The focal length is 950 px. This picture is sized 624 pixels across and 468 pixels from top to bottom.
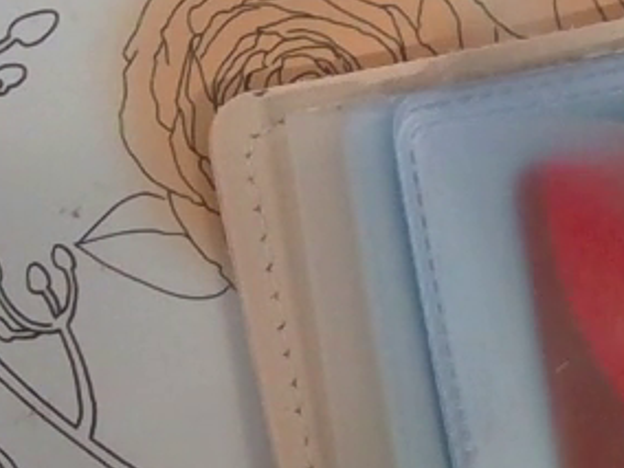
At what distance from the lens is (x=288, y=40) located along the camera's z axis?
100 millimetres

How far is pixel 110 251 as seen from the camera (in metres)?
0.097

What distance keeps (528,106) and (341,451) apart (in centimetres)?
3.9

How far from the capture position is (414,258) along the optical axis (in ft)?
0.315

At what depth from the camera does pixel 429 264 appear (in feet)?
0.314

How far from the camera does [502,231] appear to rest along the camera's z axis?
96 millimetres

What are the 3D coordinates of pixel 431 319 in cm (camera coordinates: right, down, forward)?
(1.2, 0.9, 9.6)

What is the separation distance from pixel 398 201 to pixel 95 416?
0.038m

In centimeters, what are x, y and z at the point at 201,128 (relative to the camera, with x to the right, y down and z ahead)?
(-1.2, -1.1, 9.8)

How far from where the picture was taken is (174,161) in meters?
0.098

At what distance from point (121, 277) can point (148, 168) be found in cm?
1.2

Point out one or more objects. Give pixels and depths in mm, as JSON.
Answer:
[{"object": "card holder", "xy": [319, 321], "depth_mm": 97}]

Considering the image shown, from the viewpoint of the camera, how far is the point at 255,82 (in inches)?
3.91

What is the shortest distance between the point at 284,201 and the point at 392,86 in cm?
1.6

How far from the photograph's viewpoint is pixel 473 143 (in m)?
0.097
